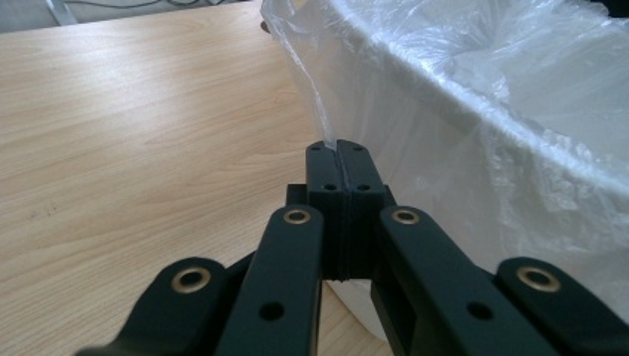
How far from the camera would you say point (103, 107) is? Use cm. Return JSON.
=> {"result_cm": 27}
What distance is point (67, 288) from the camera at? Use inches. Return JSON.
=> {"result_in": 7}
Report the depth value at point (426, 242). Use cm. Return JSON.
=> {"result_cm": 7}
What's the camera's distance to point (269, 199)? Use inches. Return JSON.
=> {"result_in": 9}
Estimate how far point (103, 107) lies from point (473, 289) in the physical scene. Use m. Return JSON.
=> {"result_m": 0.31}
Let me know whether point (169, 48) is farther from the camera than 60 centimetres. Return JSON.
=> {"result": false}
